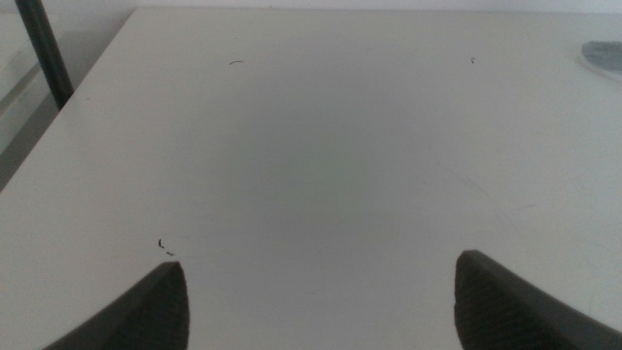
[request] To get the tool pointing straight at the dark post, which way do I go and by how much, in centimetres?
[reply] Translate 23.1 cm to the left and 3.5 cm up.
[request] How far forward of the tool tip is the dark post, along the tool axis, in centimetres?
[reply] 28.9 cm in the pointing direction.
